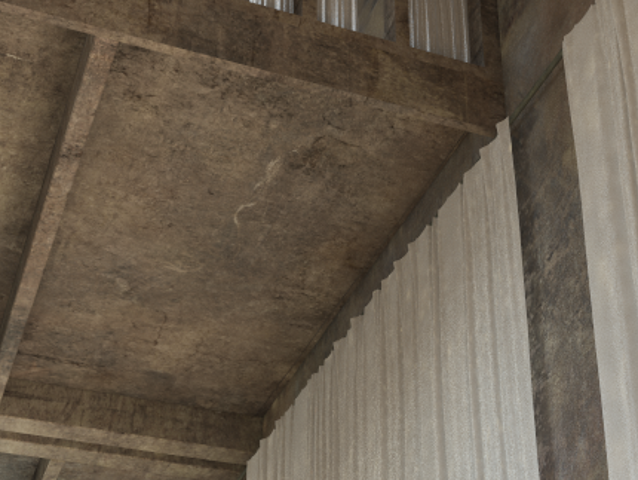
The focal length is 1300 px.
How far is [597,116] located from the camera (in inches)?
381

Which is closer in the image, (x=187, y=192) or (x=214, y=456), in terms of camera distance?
(x=187, y=192)

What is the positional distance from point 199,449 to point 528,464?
838cm

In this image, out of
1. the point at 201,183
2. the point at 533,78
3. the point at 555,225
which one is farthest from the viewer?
the point at 201,183

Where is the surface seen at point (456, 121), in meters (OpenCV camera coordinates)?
(1.21, -1.03, 11.55)

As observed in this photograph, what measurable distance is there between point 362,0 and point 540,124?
622cm

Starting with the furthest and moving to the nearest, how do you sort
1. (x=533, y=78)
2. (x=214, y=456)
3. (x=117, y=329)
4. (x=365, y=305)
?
(x=214, y=456) → (x=117, y=329) → (x=365, y=305) → (x=533, y=78)

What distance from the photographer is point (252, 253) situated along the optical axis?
14.4 metres

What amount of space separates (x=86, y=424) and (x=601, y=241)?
9354 mm

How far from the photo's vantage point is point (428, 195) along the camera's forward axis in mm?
13290

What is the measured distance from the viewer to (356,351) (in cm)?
1389

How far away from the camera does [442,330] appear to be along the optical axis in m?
11.7

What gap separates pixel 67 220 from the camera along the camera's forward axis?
13906 millimetres

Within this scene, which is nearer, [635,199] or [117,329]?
[635,199]

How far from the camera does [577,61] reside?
10.2 metres

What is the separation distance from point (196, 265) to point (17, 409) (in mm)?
3665

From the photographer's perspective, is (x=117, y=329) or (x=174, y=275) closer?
(x=174, y=275)

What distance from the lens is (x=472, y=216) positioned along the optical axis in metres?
11.7

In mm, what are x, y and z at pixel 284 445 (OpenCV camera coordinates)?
(-426, 2498, 15829)

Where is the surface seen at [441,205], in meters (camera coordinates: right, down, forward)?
(1.21, -0.33, 12.87)

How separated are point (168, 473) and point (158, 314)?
3392mm

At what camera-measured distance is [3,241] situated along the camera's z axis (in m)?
14.2

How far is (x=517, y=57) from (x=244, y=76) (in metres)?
2.46
